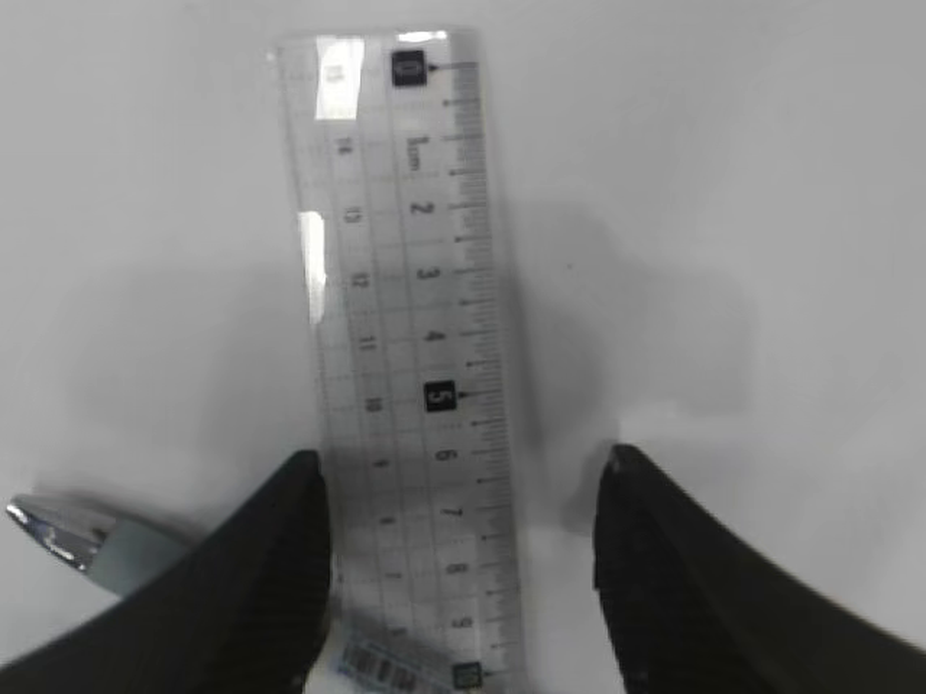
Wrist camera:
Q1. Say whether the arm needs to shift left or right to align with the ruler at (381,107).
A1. Left

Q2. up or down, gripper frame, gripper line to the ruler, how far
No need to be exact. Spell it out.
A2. Up six centimetres

